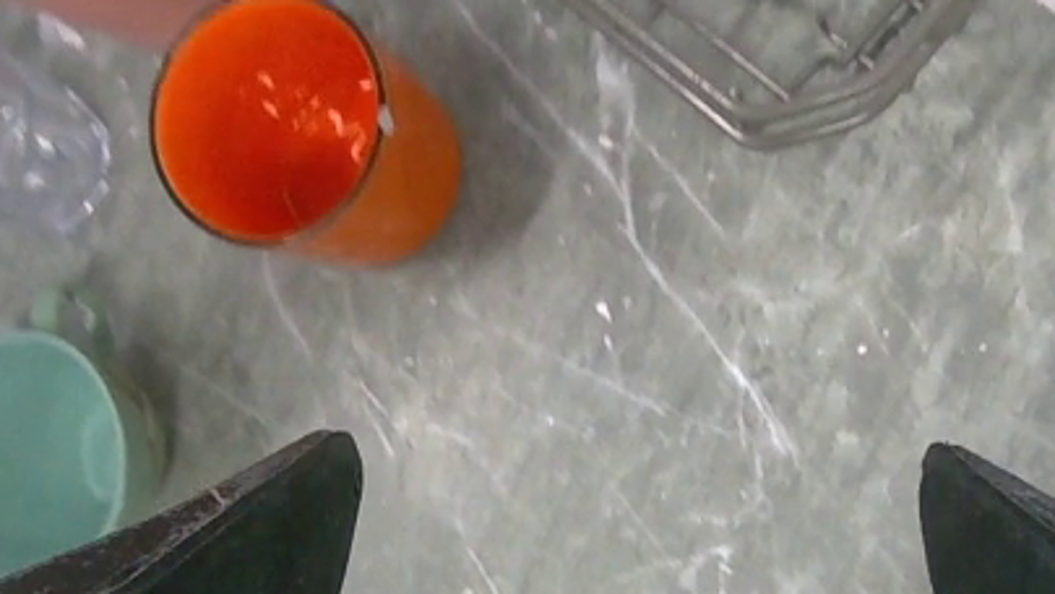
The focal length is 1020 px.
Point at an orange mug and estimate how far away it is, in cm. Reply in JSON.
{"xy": [298, 139], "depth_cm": 41.6}
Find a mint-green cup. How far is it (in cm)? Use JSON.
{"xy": [42, 449], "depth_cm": 42.6}
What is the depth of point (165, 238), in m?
0.443
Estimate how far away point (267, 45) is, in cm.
36.9
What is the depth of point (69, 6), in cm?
37.9
